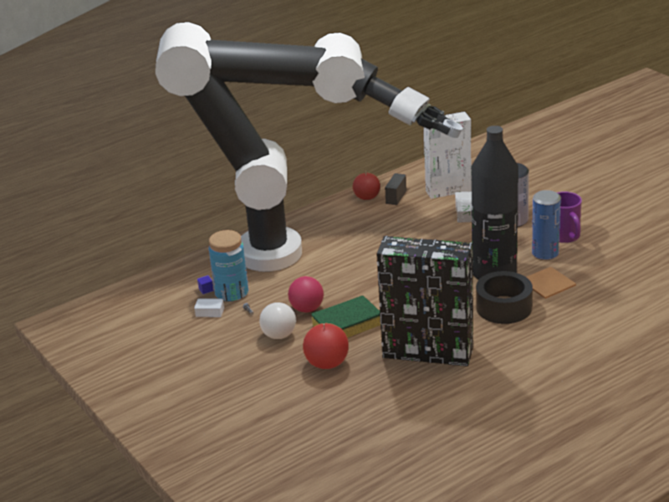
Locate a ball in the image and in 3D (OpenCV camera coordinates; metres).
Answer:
(305,294), at (-0.054, 0.080, 2.372)

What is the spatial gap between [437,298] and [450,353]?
0.117 m

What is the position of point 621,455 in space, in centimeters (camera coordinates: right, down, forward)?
(45.7, 32.5, 201.9)

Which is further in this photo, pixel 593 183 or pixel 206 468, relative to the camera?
pixel 593 183

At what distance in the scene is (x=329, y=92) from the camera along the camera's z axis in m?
2.462

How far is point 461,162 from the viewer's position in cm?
272.2

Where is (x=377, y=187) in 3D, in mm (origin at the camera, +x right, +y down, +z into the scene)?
(93, -136, 2739)

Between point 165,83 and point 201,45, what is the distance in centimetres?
9.4

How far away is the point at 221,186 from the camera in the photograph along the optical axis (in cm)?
427.5

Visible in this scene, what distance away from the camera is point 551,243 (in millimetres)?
2490

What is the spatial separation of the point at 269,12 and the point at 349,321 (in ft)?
11.441

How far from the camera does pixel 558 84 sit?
15.680 ft

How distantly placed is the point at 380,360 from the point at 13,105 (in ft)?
10.073

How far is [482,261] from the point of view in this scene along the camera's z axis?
7.998 feet

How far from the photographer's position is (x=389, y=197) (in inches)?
107.59

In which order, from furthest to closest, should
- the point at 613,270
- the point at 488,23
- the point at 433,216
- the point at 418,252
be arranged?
the point at 488,23
the point at 433,216
the point at 613,270
the point at 418,252

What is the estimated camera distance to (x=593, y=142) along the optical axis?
2.920 m

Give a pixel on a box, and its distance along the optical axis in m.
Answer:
[448, 160], 2.711 m

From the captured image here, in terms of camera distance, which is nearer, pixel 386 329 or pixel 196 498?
pixel 196 498
